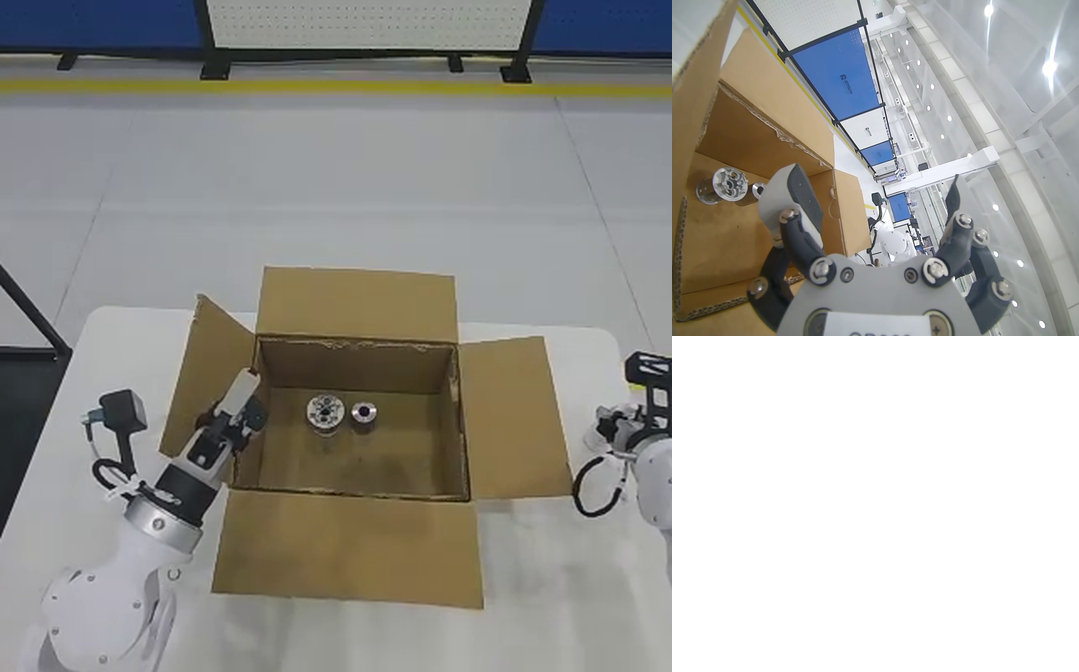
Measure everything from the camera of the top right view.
The ceiling seen at (1005, 79) sits deeper in the scene than the spot at pixel (995, 12), by 1.08 m.
The spot at pixel (1002, 72) sits deeper in the scene than the spot at pixel (885, 137), by 1.40 m.
The spot at pixel (931, 35) sits deeper in the scene than the spot at pixel (780, 111), by 7.70 m.
The spot at pixel (996, 168) sits deeper in the scene than the spot at pixel (719, 250), by 6.86 m.
Straight-line distance, the ceiling seen at (1005, 79) to the spot at pixel (719, 250): 8.69 m.
The spot at pixel (995, 12) lies at a distance from the spot at pixel (780, 111) of about 8.39 m.
